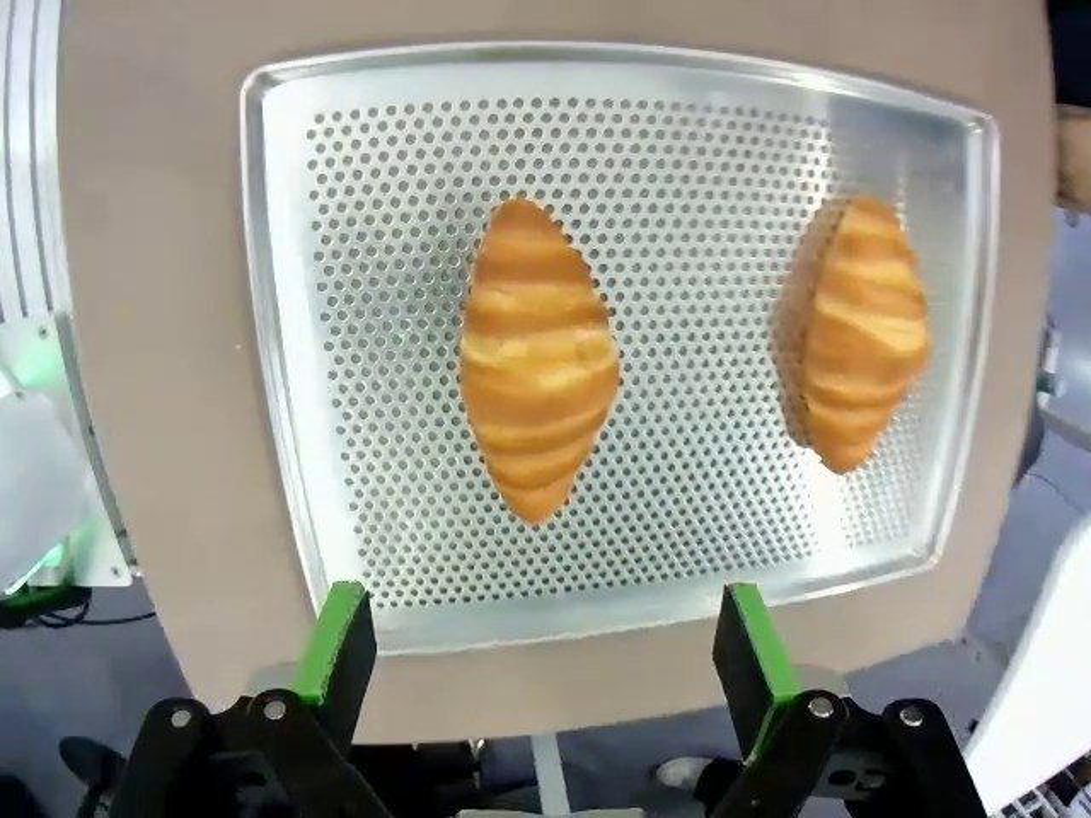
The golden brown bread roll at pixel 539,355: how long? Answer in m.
Approximately 0.143 m.
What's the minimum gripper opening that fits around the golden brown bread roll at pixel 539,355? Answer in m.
Approximately 0.066 m.
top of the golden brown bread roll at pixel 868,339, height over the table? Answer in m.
Approximately 0.053 m.
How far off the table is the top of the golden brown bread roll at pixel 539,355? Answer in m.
Approximately 0.050 m.
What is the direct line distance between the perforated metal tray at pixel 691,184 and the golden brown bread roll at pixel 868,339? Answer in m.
Approximately 0.111 m.
